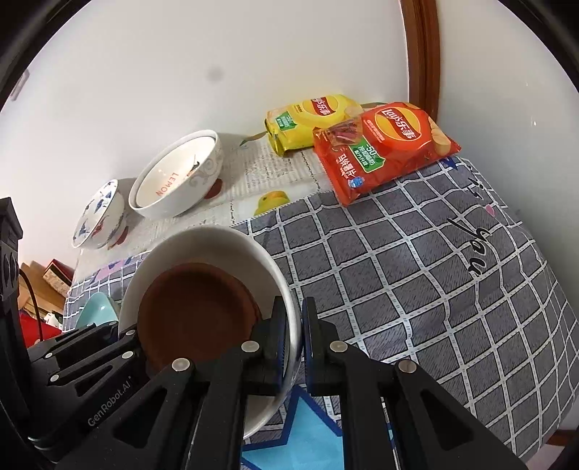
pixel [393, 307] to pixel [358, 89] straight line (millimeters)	443
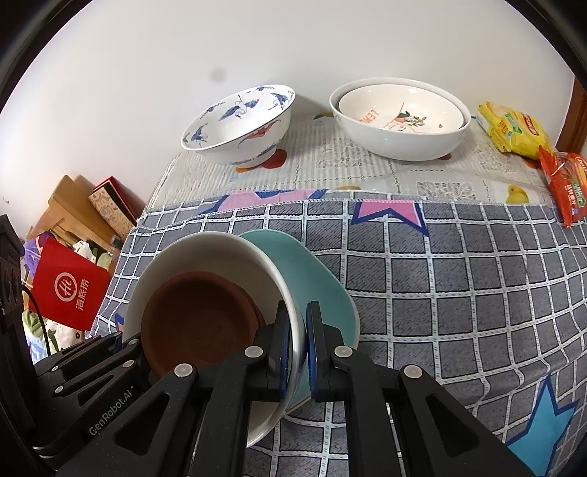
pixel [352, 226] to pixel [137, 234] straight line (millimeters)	339
